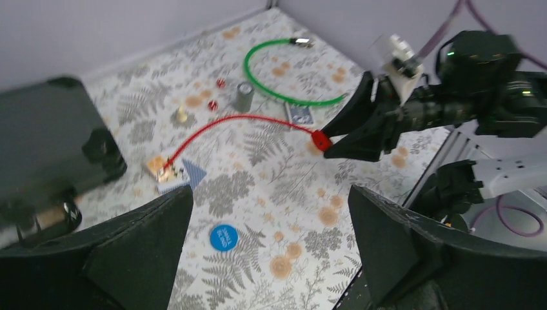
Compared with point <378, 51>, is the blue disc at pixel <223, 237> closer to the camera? no
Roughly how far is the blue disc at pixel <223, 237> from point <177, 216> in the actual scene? Around 40.5 cm.
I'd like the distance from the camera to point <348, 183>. Maybe 63.4 cm.
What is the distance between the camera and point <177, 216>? Point <177, 216> sits about 12.6 cm away.
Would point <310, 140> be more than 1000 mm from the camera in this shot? no
